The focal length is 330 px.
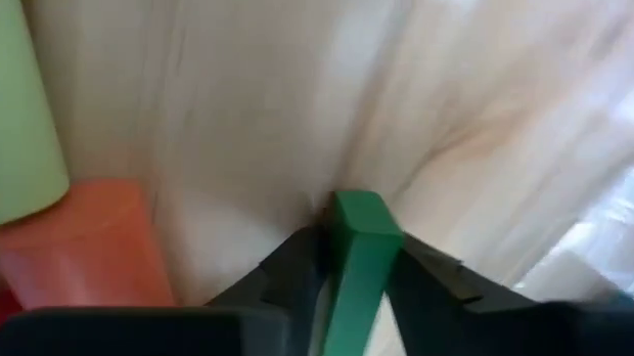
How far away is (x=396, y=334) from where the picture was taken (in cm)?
13.6

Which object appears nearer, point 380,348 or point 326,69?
point 326,69

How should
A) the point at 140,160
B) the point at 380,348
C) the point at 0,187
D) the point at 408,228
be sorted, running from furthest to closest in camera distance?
the point at 380,348 → the point at 408,228 → the point at 140,160 → the point at 0,187

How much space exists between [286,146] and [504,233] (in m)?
0.09

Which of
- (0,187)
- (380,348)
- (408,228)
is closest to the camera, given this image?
(0,187)

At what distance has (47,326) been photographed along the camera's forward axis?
0.119 feet

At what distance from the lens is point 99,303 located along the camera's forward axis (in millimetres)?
81

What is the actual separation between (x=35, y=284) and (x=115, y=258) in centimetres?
1.6

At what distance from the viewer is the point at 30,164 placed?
0.226 feet

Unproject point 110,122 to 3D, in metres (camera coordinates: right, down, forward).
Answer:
(-0.051, -0.014, 0.082)

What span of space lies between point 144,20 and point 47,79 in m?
0.03

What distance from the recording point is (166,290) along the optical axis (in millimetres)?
99

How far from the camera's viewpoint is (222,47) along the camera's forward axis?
0.262ft

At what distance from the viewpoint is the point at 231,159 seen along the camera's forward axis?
0.300 feet

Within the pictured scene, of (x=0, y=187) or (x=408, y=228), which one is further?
(x=408, y=228)

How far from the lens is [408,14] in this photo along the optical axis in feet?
0.28

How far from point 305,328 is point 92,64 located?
0.252 feet

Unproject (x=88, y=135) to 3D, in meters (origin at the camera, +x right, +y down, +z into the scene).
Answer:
(-0.057, -0.011, 0.082)

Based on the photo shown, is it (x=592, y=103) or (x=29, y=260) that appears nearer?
(x=29, y=260)

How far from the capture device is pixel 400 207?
0.11 metres

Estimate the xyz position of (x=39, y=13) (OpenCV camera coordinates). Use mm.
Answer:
(-59, -35, 70)

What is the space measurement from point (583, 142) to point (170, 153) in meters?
0.13

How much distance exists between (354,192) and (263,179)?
0.03 metres
